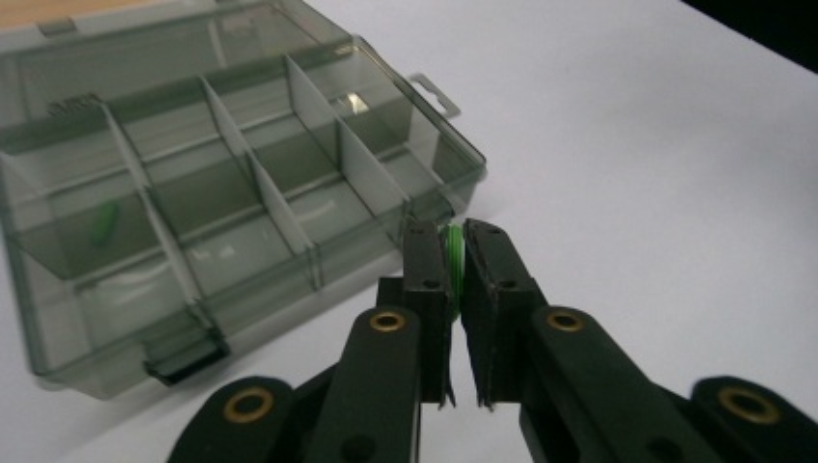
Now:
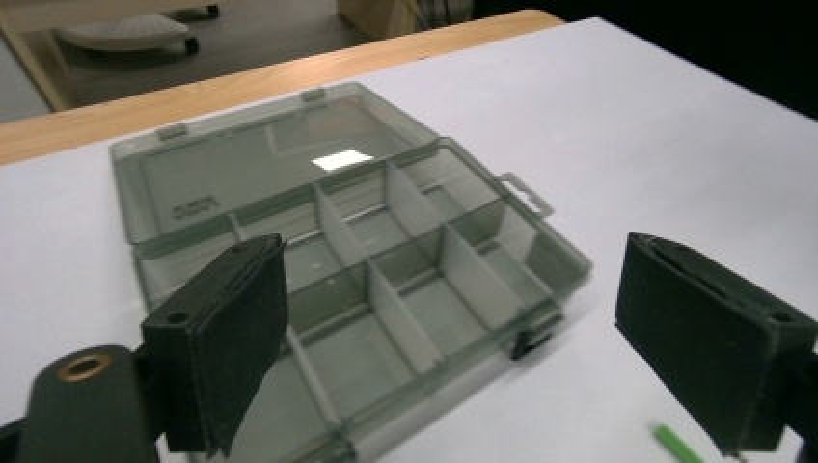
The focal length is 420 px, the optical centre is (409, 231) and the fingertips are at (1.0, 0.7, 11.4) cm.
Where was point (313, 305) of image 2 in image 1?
[195, 200]
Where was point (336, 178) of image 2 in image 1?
[228, 73]
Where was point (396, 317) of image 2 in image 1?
[277, 208]
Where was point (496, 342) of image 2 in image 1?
[381, 230]
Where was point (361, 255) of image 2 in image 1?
[244, 148]
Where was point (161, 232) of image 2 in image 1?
[24, 123]
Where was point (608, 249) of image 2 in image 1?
[523, 163]
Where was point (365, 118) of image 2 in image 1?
[287, 25]
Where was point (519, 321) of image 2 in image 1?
[404, 207]
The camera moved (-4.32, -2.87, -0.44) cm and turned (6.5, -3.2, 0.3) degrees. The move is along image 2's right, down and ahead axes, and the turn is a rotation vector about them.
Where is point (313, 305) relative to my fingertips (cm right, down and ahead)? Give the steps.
In image 1: (195, 200)
Lens distortion: small
Without the rotation = (195, 200) rotated by (-6.5, 3.2, -0.3) degrees = (224, 249)
Shift in x = 224 - 313 = -89 px
Pixels from centre = 224 - 409 = -185 px
Depth = (focal length * move right - pixels from centre * move ahead) / shift = (420 * (-4.32) - (-185) * (-0.44)) / (-89) = (-1814.4 - 81.4) / (-89) = -1895.8 / (-89) = 21.3 cm
Right of the camera = (x - centre x) * depth / focal length = (313 - 409) * 21.3 / 420 = -4.9 cm
Down from the camera = (y - centre y) * depth / focal length = (305 - 231) * 21.3 / 420 = 3.8 cm
From the fingertips = (right, down, depth) - fingertips = (-4.9, 3.8, 21.3) - (1.0, 0.7, 11.4) = (-5.9, 3.1, 9.9) cm
Between the fingers? no
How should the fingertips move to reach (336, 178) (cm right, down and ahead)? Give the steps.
In image 1: (228, 73)
Lens distortion: small
Without the rotation = (228, 73) rotated by (-6.5, 3.2, -0.3) degrees = (260, 129)
Shift in x = 260 - 336 = -76 px
Pixels from centre = 260 - 409 = -149 px
Depth = (focal length * move right - pixels from centre * move ahead) / shift = (420 * (-4.32) - (-149) * (-0.44)) / (-76) = (-1814.4 - 65.56) / (-76) = -1879.96 / (-76) = 24.7 cm
Right of the camera = (x - centre x) * depth / focal length = (336 - 409) * 24.7 / 420 = -4.3 cm
Down from the camera = (y - centre y) * depth / focal length = (178 - 231) * 24.7 / 420 = -3.1 cm
From the fingertips = (right, down, depth) - fingertips = (-4.3, -3.1, 24.7) - (1.0, 0.7, 11.4) = (-5.3, -3.8, 13.3) cm
Between the fingers? no
